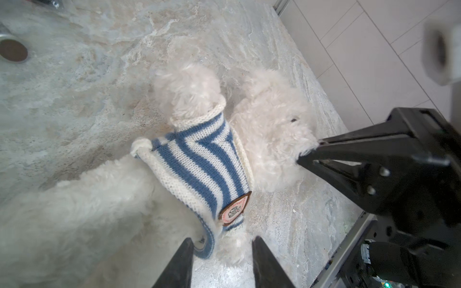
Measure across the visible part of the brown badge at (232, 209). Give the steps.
Actual size ~ 3.5 cm
Edges: (222, 220), (250, 194)
Apparent size = sqrt((250 - 222)**2 + (220 - 194)**2) = 38 px
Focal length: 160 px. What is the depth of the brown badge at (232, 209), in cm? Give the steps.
Distance = focal length * actual size / apparent size = 160 * 3.5 / 38 = 14.7 cm
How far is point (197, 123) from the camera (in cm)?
13.1
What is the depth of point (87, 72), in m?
0.231
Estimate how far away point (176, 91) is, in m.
0.131
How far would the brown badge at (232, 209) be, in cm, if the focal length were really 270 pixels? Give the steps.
Distance = focal length * actual size / apparent size = 270 * 3.5 / 38 = 24.9 cm
